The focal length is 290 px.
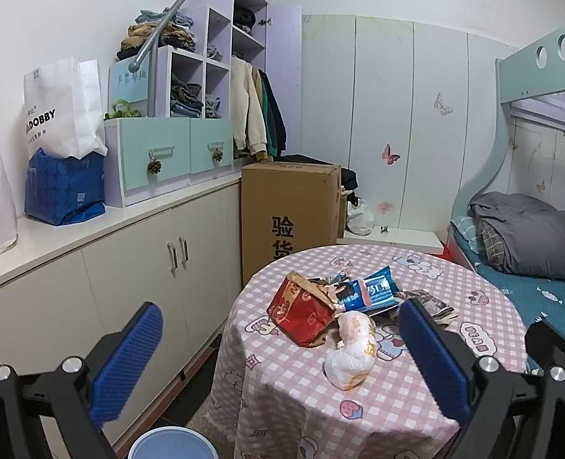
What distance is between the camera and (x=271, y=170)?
131.0cm

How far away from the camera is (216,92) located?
138.3cm

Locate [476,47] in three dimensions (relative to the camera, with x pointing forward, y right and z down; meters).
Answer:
(1.347, 1.342, -1.235)

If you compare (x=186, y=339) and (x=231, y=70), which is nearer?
(x=186, y=339)

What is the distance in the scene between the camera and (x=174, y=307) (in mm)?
1009

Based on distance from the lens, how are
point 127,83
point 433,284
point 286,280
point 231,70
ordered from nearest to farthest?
point 286,280 → point 433,284 → point 127,83 → point 231,70

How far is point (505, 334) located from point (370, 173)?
1.61m

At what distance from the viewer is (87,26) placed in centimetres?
76.3

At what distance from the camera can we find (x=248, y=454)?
15.61 inches

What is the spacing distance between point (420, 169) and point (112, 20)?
198.8cm

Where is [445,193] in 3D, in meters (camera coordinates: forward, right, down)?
(1.747, 1.118, -0.242)

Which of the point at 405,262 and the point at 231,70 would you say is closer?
the point at 405,262

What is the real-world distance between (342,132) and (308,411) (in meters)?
1.81

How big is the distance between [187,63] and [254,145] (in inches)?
22.20

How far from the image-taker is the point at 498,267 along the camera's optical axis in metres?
1.15

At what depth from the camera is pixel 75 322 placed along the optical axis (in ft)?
1.88

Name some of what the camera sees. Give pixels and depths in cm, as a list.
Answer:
- low white cabinet [89,279]: 62.0 cm
- crumpled white wrapper [352,351]: 34.0 cm
- cardboard box [291,213]: 134.9 cm
- blue snack bag [373,291]: 47.6 cm
- pink checked cloth [394,401]: 29.2 cm

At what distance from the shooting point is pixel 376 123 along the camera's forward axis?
1.75 meters
